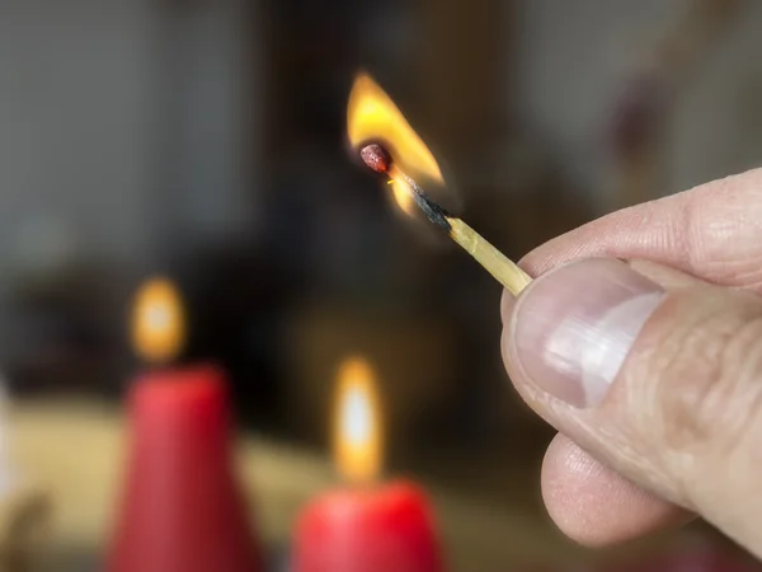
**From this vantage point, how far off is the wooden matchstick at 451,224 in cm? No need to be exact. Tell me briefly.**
The distance from the camera to the wooden matchstick at 451,224 is 17 centimeters.

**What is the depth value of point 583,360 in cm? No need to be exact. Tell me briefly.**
The z-distance from the camera to point 583,360 is 18 centimeters.

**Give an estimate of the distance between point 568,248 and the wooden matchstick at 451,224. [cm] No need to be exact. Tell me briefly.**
The vector from point 568,248 to the wooden matchstick at 451,224 has a length of 4 centimeters.

